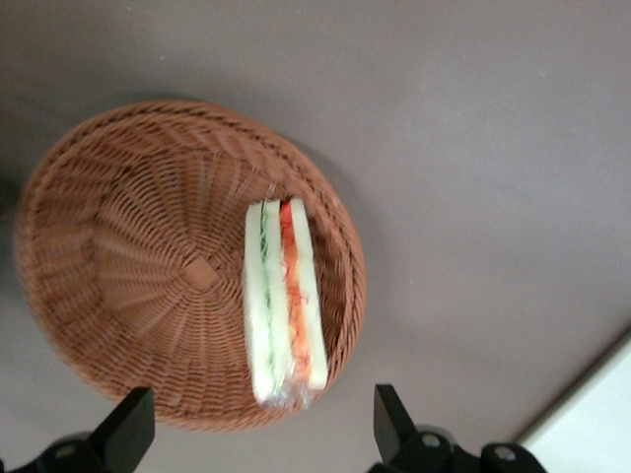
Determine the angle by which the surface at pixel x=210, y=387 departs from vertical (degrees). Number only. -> 47
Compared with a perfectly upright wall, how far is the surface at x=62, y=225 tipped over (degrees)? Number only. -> 38
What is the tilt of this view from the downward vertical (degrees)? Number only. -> 18
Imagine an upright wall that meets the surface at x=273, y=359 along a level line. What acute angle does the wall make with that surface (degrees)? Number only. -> 43
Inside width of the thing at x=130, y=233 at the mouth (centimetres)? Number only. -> 27
